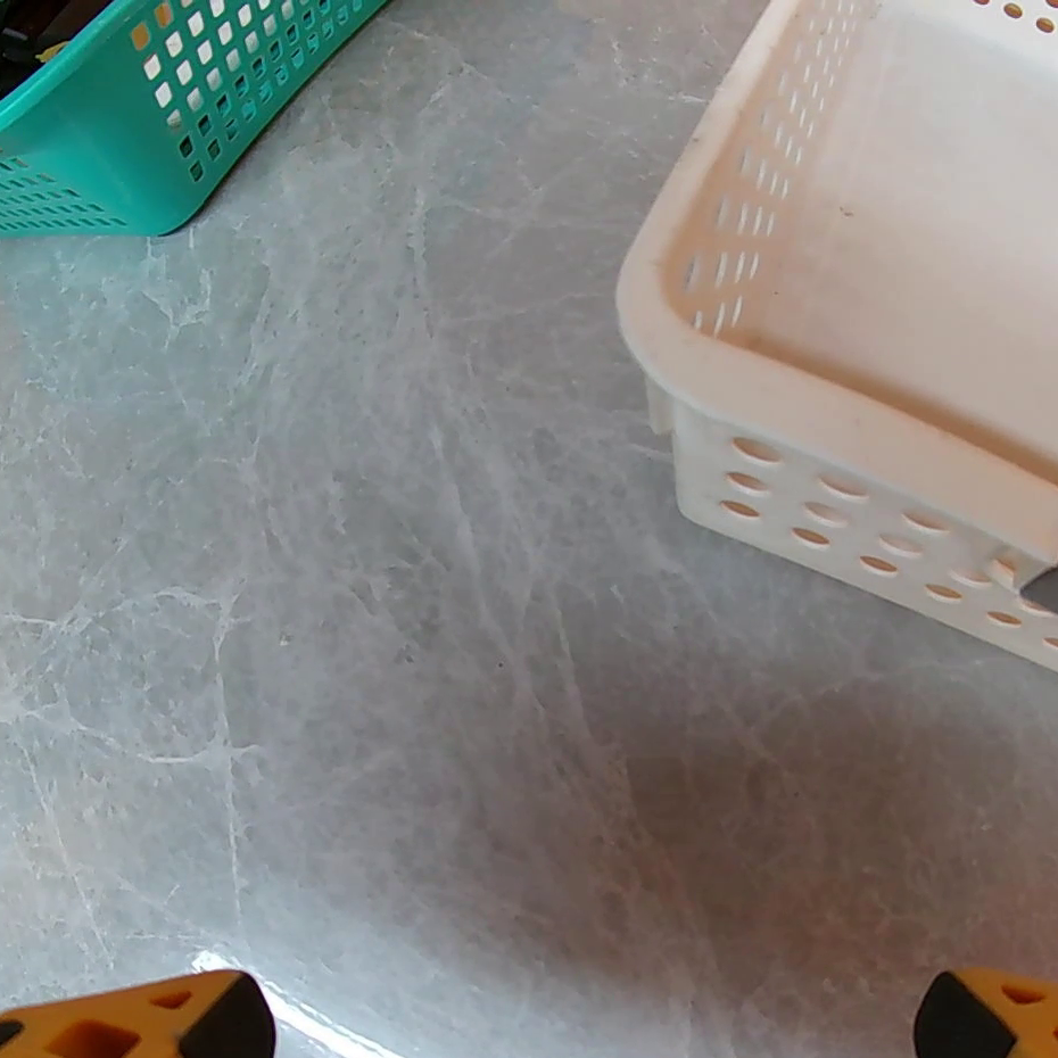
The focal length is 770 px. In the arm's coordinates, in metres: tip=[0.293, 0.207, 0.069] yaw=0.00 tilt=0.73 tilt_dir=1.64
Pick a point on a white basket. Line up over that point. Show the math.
White basket: at (960, 269)
Spot straight below the gripper: (607, 932)
Gap right in the image: about 0.105 m
Gap up in the image: about 0.167 m
Image right, in the arm's axes = (cos(yaw), sin(yaw)) = (cos(0.00), sin(0.00)) = (1.000, 0.000)
Image up, in the arm's axes = (-sin(yaw), cos(yaw)) = (0.000, 1.000)
Move = gap right * image right + gap up * image up = 0.105 * (1.000, 0.000) + 0.167 * (0.000, 1.000) = (0.105, 0.167) m
New position = tip + move = (0.293, 0.207) + (0.105, 0.167) = (0.398, 0.374) m
Distance to move = sqrt(0.105^2 + 0.167^2) = 0.197 m
Lined up before moving (within 0.02 m)? 0.197 >= 0.02, so no
